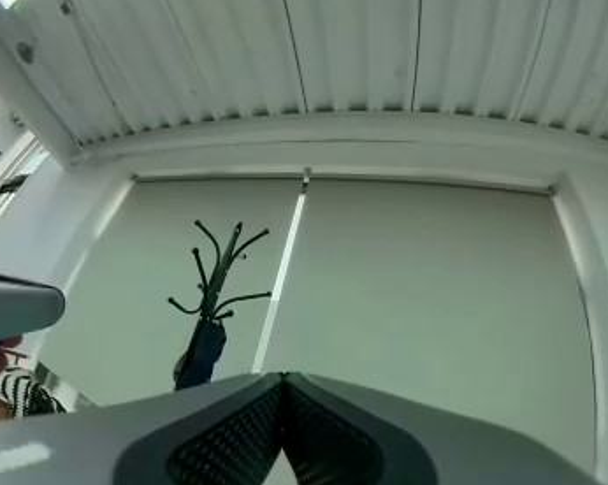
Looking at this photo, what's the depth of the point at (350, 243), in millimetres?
About 1495 mm.
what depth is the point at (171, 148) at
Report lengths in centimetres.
About 203 cm.
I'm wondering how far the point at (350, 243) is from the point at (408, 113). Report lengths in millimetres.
About 978 mm.
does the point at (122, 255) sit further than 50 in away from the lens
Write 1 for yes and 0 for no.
1
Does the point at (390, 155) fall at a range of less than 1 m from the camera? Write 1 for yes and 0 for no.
0
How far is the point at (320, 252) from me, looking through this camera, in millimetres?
About 1496 mm.
